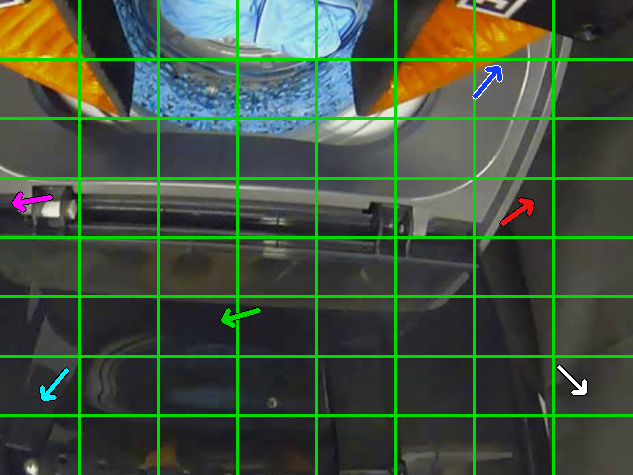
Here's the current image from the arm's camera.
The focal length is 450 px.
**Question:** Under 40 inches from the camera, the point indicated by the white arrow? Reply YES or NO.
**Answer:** YES

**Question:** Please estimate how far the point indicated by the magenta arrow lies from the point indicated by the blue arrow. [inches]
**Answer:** 12.8

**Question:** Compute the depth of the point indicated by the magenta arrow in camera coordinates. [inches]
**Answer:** 10.2

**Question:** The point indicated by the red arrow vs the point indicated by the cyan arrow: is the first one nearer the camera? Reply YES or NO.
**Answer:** NO

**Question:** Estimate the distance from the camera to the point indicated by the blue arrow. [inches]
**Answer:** 9.1

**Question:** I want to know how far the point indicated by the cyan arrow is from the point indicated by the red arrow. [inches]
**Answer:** 28.6

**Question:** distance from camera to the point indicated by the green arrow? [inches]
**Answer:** 9.6

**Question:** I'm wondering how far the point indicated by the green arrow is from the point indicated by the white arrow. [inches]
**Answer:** 22.0

